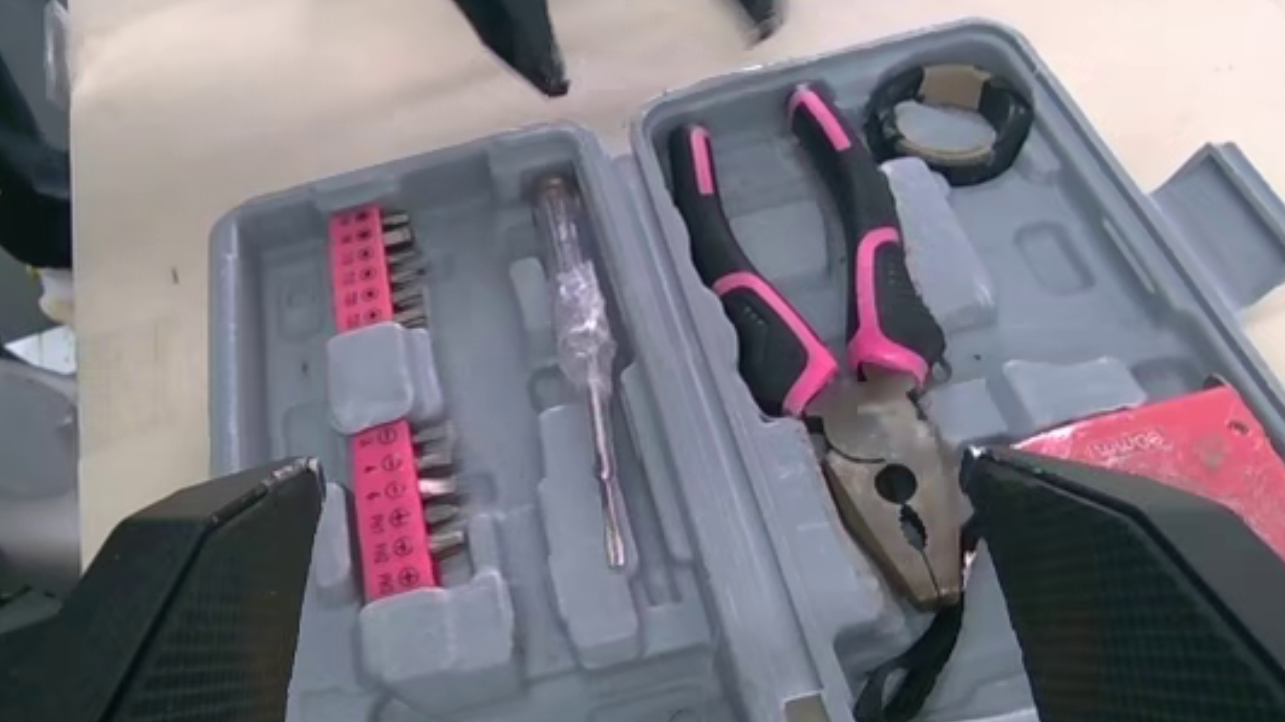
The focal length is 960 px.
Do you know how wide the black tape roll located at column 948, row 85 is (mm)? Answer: roughly 44 mm
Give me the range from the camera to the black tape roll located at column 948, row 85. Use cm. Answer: Estimated at 28.3 cm.
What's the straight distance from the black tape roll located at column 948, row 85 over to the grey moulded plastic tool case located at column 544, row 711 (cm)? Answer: My estimate is 21.4 cm.
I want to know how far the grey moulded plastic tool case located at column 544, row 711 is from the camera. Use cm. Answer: 20.8 cm from the camera.
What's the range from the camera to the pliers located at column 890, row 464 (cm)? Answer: About 22.1 cm.
